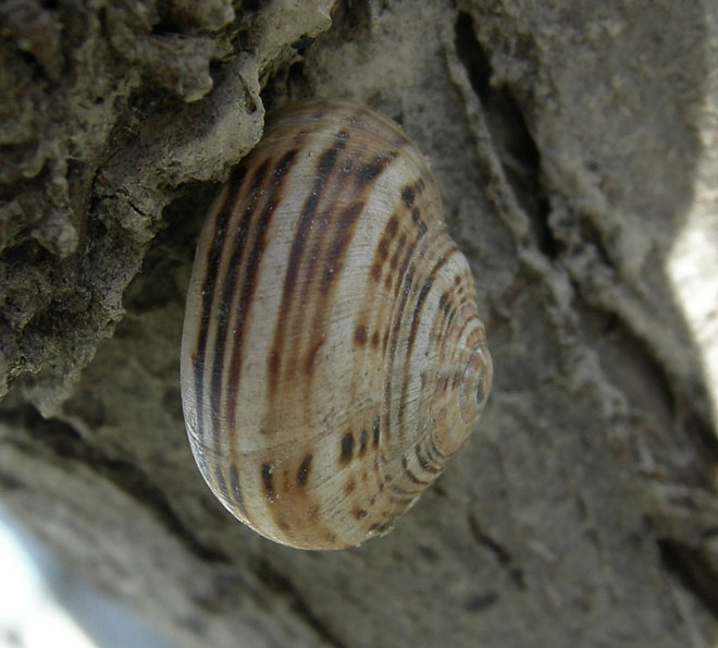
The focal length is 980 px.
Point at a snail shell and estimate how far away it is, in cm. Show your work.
Pixel: (329, 332)
Edges: (322, 548), (338, 104)
Size in the image = sqrt((338 - 322)^2 + (548 - 104)^2) = 444 px
Actual size: about 1.8 cm
Depth = focal length * actual size / size in the image = 980 * 1.8 / 444 = 4.0 cm
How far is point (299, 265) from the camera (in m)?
0.04
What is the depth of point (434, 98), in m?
0.05
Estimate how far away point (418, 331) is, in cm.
4.1
